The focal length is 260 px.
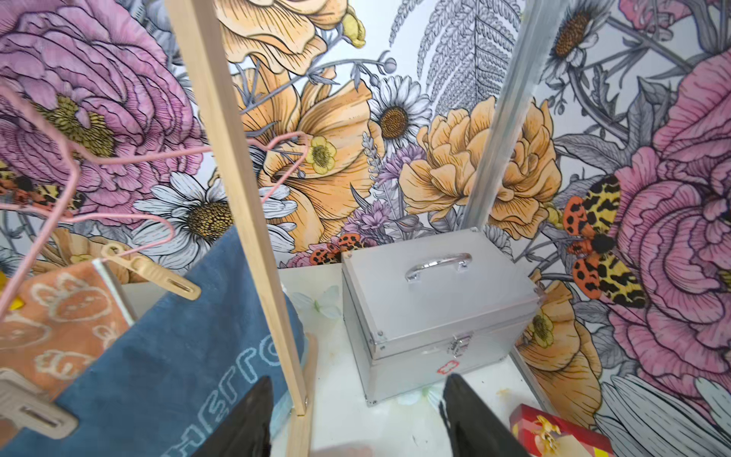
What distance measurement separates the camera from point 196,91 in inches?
5.14

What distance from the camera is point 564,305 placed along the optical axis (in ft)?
1.33

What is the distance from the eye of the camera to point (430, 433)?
360 millimetres

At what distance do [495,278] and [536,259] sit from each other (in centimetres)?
15.3

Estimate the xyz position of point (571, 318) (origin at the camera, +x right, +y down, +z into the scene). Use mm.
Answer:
(329, 114, 395)

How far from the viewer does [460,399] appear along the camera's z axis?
0.264 ft

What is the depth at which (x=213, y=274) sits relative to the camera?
260 millimetres

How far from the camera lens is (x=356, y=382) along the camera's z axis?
40.8 cm

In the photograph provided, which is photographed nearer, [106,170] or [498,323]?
[498,323]

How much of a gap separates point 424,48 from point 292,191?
1.066 ft

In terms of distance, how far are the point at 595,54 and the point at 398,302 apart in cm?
40.0

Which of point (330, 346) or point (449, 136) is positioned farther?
point (449, 136)

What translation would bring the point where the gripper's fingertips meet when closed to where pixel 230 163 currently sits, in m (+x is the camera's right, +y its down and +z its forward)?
(-0.077, -0.092, 0.057)

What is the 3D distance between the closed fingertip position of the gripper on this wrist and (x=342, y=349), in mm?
380

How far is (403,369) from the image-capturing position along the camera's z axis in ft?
1.11

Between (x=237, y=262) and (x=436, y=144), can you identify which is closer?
(x=237, y=262)

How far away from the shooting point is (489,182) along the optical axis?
0.54 metres

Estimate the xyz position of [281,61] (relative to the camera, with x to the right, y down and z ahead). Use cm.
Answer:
(-11.8, -25.1, 38.6)

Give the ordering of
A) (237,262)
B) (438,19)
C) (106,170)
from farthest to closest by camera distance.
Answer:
(106,170), (438,19), (237,262)

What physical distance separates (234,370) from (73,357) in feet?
0.61

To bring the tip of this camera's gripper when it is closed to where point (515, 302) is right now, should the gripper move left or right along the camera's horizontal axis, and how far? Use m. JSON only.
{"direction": "right", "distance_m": 0.207}

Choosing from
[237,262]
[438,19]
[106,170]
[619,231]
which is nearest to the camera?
[237,262]

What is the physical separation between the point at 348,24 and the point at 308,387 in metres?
0.51

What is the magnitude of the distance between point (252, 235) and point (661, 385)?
466mm

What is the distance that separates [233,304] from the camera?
28.8 cm

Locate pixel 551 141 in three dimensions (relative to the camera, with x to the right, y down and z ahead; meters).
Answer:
(0.308, -0.145, 0.408)

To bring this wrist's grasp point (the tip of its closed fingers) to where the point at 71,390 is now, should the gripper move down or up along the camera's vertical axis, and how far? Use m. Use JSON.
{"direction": "down", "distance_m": 0.050}
